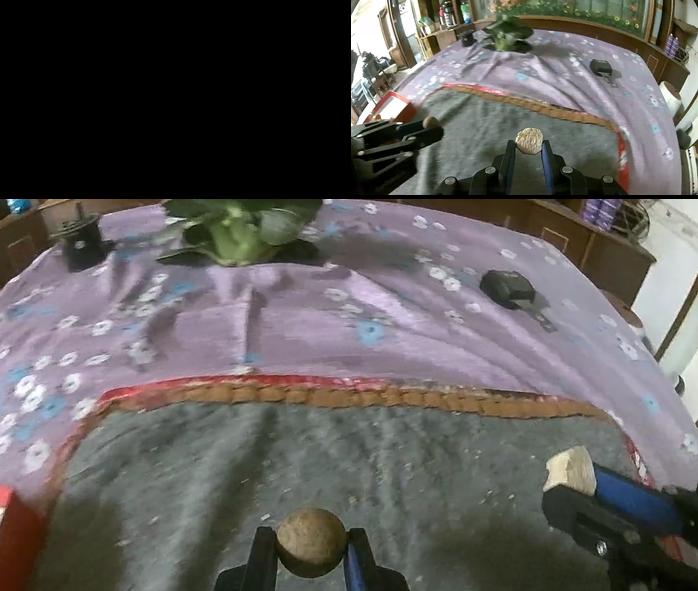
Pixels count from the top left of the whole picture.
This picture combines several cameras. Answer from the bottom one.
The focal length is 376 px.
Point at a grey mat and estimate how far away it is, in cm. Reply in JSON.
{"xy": [436, 481], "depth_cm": 19.3}
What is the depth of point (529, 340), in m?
0.288
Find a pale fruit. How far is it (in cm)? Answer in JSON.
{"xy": [568, 467], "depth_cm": 13.2}
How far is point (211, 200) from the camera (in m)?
0.279
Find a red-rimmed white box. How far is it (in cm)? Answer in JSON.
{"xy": [8, 540], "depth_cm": 13.7}
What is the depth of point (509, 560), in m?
0.166
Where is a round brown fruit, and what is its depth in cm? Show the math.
Pixel: (311, 552)
Opposite edges: (275, 543), (347, 543)
Size in pixels = 347 - 275 = 72 px
Real size ≈ 2.1 cm
Distance = focal length * real size / size in pixels = 376 * 2.1 / 72 = 11.0 cm
